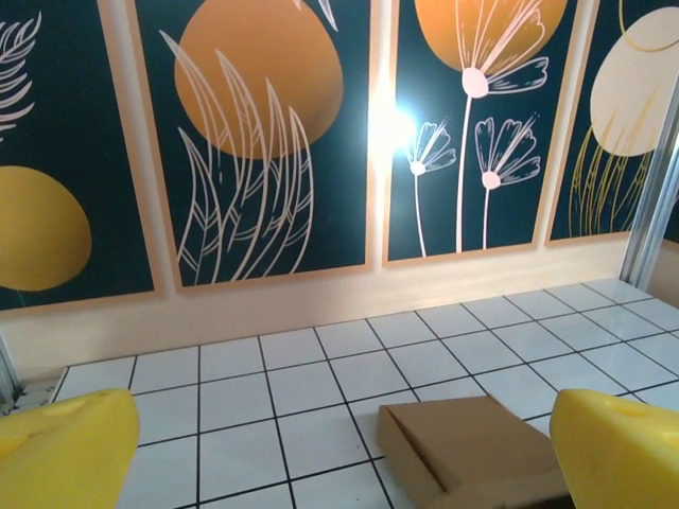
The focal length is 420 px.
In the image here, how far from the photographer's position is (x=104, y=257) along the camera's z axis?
0.616 meters

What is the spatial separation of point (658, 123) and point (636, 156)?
0.069m

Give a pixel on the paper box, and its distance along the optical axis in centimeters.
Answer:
(477, 445), 43.8 centimeters

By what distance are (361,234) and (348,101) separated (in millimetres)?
218

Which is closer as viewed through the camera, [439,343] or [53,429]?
[53,429]

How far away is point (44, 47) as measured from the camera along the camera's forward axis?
0.501m

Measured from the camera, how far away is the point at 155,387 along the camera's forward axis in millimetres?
618

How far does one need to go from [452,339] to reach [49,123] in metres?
0.678

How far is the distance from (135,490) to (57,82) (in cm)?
49.8

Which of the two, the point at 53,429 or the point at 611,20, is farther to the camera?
the point at 611,20

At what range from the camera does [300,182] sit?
0.655 metres

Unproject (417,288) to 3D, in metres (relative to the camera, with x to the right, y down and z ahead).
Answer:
(0.151, 0.061, 0.796)

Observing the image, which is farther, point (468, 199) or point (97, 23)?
point (468, 199)

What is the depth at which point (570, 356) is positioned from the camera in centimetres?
68.0

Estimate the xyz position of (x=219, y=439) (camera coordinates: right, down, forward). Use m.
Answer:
(-0.150, 0.232, 0.529)

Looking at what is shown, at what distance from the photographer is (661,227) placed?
855 millimetres

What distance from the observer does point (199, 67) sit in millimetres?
555

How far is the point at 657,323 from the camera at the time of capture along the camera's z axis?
2.504 feet
